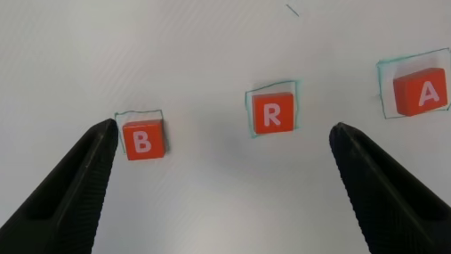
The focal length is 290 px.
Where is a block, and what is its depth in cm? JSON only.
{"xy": [421, 93], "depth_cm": 21.6}
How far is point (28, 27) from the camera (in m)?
0.220
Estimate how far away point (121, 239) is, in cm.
27.4
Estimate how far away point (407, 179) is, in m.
0.089
